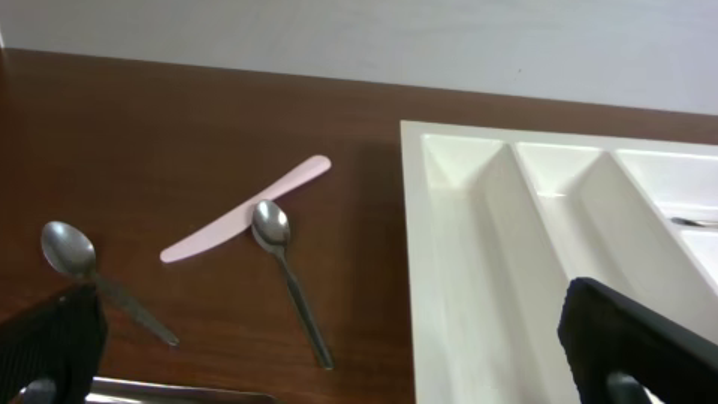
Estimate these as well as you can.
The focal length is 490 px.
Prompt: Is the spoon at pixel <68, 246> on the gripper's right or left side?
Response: left

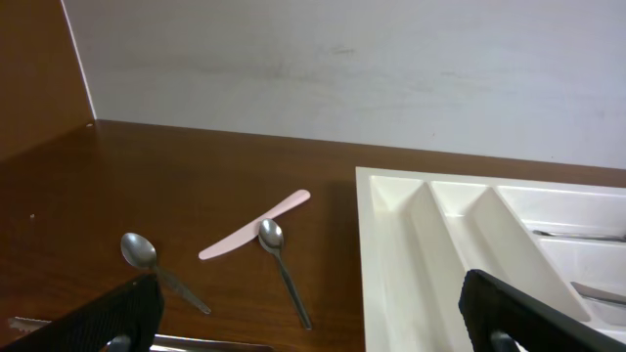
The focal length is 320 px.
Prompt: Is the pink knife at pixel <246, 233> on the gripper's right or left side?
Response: left

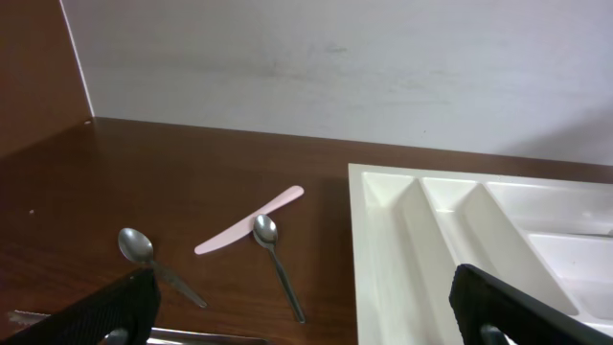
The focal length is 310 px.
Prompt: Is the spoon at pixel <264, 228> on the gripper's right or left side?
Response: left

